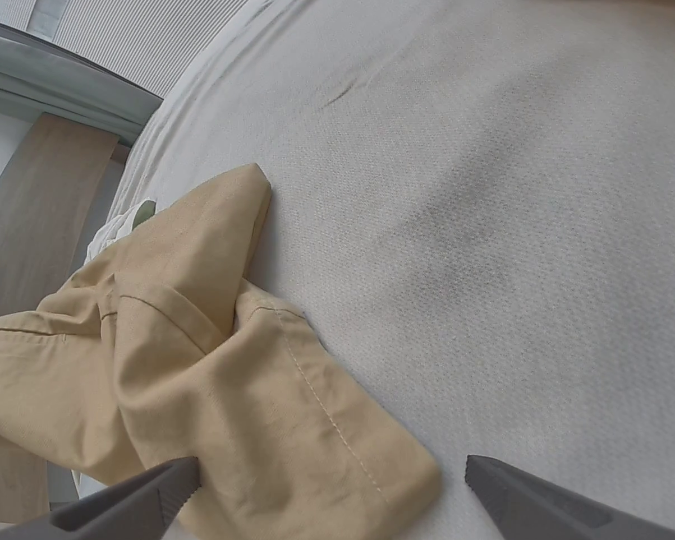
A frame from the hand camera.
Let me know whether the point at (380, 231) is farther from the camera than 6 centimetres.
yes

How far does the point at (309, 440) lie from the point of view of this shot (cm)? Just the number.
9.2

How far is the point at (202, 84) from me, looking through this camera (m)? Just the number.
0.501

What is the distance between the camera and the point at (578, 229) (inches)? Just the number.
3.1

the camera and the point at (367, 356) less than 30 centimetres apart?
yes

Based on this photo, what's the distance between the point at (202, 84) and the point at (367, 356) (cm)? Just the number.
62.1

